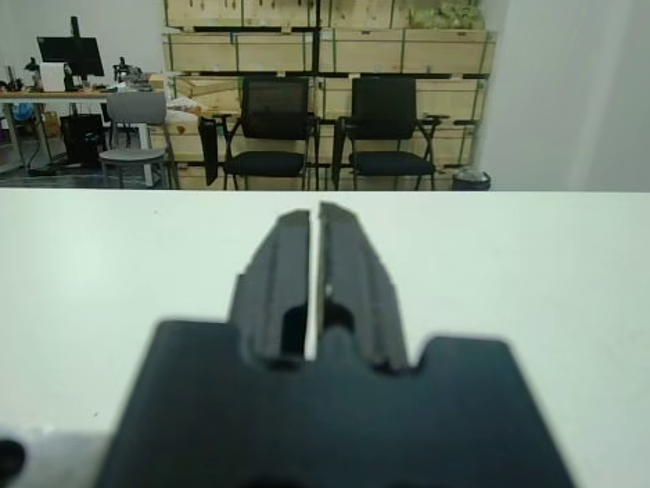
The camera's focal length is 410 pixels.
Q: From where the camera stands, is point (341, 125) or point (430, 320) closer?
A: point (430, 320)
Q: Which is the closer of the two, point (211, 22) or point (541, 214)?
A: point (541, 214)
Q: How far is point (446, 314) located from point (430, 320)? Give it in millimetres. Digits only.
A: 19
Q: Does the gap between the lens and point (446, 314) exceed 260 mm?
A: yes
